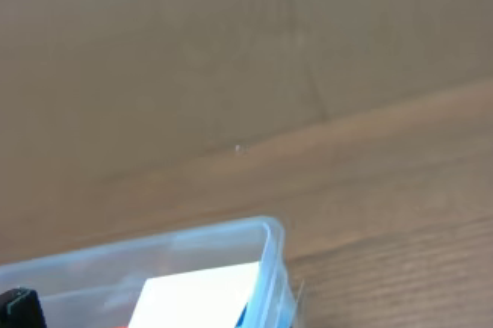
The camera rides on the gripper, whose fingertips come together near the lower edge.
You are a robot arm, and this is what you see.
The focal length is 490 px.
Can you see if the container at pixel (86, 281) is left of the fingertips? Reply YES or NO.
YES.
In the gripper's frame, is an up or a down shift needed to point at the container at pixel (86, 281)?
Down.
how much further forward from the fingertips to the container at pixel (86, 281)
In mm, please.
About 220 millimeters.
